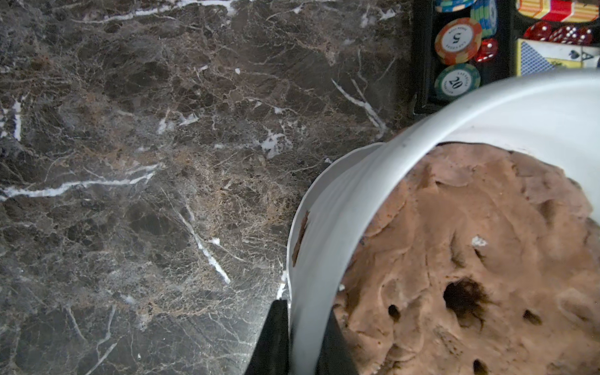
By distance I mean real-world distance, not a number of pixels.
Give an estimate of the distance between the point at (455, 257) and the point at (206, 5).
32.0 cm
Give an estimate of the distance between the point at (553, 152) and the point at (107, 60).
38.0 cm
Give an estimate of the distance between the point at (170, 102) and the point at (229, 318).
22.1 cm
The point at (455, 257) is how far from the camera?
11.4 cm
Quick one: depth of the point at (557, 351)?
10.6 cm
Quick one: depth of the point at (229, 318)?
23.3 cm
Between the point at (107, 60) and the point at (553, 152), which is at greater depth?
The point at (107, 60)
